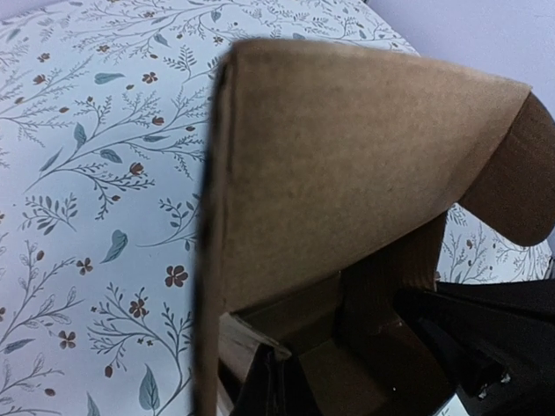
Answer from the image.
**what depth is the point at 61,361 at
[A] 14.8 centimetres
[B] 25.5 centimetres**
[A]

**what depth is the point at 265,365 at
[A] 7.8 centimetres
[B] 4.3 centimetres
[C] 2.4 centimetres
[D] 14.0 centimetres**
[A]

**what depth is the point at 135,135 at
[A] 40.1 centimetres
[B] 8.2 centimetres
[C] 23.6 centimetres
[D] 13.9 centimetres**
[C]

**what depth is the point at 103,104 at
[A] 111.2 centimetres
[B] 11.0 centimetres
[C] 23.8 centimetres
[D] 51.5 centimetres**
[C]

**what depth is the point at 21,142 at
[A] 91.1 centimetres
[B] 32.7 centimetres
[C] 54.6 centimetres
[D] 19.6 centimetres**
[D]

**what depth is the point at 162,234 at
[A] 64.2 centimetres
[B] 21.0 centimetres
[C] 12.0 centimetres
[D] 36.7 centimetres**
[B]

